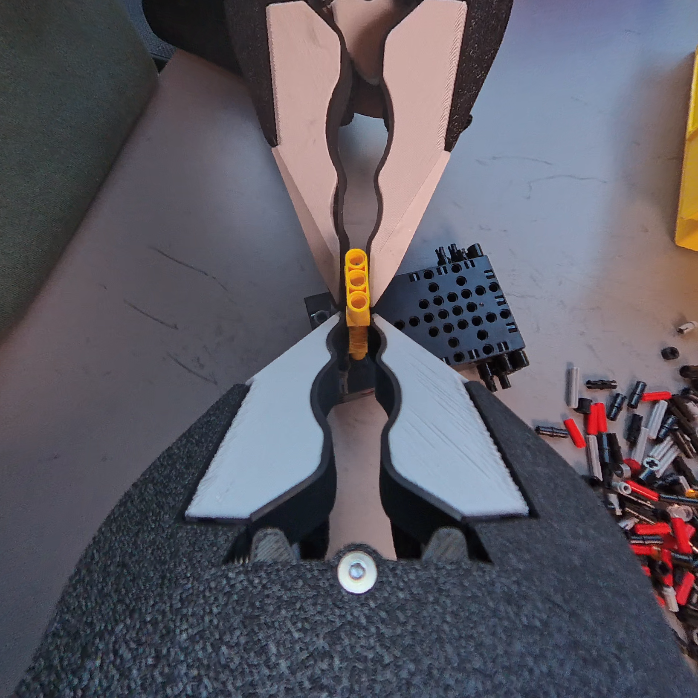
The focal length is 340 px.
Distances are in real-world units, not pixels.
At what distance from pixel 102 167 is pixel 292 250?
133mm

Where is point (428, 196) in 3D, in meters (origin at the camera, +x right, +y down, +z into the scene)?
(0.030, -0.057, 0.128)

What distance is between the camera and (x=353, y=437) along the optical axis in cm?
18.7

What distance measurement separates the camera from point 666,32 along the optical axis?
26.8cm

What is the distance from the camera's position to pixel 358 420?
0.189 metres

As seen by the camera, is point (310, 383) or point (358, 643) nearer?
point (358, 643)

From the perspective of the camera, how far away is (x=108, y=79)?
0.717ft

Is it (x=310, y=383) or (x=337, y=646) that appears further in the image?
(x=310, y=383)

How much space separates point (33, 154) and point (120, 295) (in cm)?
8.3

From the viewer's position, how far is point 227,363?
19.8cm

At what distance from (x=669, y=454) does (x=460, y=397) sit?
0.576ft

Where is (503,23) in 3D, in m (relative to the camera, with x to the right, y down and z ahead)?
(0.049, -0.101, 0.106)

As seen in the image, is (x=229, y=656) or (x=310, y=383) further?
(x=310, y=383)

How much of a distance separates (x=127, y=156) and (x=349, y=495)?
258mm

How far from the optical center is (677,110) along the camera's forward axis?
247 mm

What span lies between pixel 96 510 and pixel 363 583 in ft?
0.610

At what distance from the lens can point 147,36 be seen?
10.73 inches

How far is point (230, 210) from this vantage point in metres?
0.224

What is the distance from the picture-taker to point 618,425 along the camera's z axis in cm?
18.8

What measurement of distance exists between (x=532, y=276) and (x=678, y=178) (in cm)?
13.7

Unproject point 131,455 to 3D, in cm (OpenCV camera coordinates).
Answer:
(-11.4, 5.6, 18.5)
